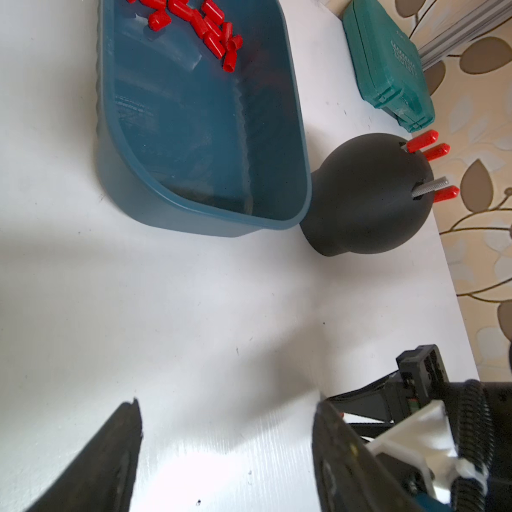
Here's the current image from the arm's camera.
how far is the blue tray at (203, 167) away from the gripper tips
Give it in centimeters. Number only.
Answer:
20.3
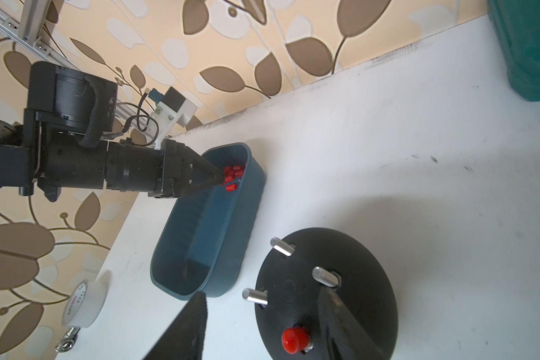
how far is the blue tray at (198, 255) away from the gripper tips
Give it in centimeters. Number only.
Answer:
34.0
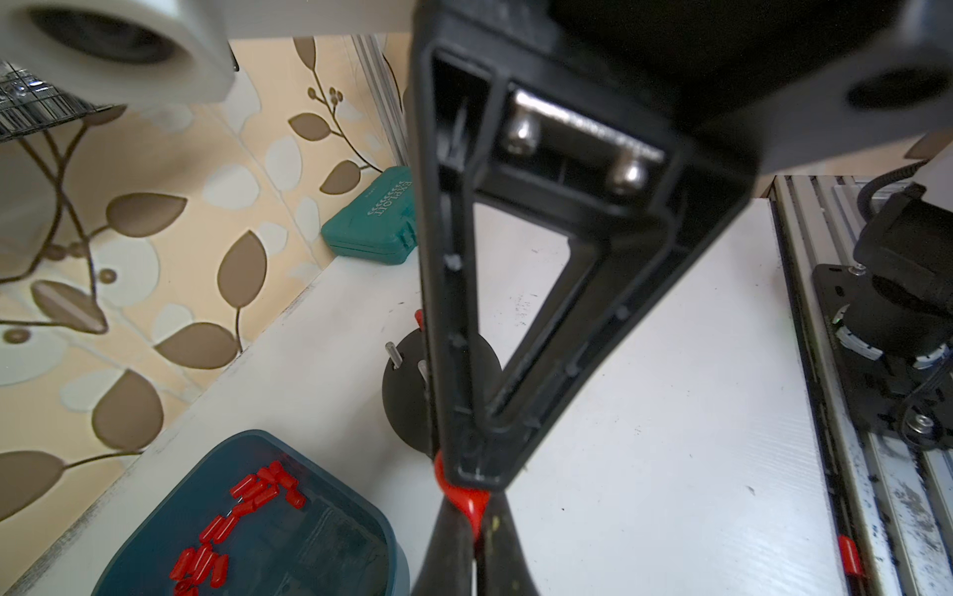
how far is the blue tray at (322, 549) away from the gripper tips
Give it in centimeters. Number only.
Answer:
30.8
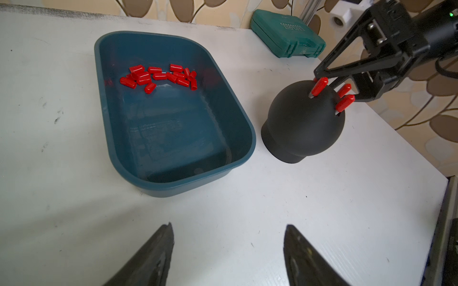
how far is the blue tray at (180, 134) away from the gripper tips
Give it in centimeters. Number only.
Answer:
18.6
